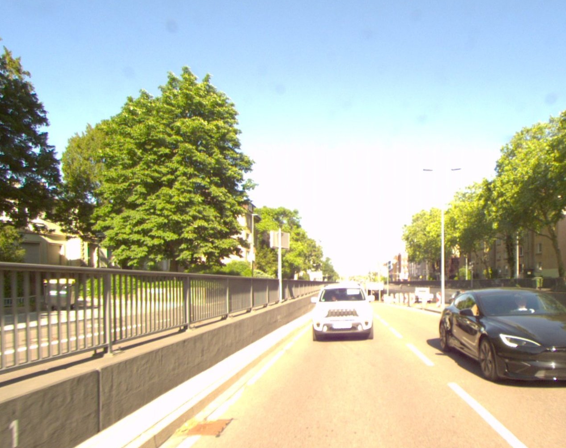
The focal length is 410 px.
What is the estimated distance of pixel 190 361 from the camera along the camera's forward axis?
21.2ft

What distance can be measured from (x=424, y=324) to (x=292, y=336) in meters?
6.22

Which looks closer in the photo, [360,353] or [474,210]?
[360,353]

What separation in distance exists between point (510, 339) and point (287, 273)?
74538 mm

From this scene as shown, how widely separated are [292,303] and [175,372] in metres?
12.1

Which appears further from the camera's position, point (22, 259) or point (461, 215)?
point (461, 215)

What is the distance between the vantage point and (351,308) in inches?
447

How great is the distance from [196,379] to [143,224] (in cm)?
2487

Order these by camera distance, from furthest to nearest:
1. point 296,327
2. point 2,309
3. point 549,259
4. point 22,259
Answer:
1. point 549,259
2. point 22,259
3. point 296,327
4. point 2,309

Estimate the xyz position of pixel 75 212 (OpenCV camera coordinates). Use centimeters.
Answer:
(-1619, -56, 3637)

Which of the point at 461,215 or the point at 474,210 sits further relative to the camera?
the point at 461,215

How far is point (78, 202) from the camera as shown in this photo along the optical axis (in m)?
36.1

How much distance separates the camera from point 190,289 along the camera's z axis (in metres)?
7.58

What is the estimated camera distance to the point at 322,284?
4395 cm

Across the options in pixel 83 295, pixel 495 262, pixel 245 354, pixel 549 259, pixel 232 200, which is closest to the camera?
pixel 83 295

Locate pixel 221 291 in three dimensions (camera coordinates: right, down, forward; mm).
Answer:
(-1305, 1548, 9340)

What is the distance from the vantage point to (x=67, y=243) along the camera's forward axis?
4343 centimetres

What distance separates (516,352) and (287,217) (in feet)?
216

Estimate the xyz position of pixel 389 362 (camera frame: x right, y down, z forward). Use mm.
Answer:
(2372, 3025, 8377)

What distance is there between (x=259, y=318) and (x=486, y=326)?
6.43m

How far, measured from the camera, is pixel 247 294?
11630 mm

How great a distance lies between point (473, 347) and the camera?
21.0 feet

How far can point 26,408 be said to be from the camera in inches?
134
